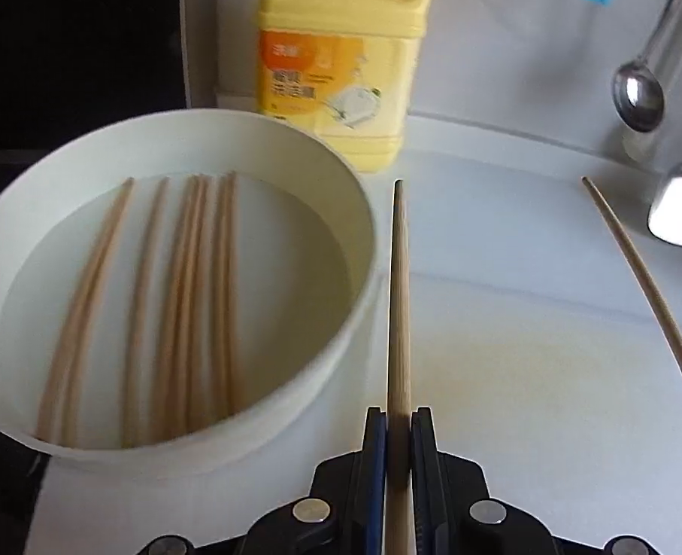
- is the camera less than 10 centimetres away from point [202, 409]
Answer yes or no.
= no
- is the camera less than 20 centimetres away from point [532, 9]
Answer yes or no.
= no
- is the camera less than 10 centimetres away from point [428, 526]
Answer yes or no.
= yes
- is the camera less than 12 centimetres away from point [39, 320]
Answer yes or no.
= no
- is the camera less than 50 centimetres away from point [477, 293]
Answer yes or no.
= yes
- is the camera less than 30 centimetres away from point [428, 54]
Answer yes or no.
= no
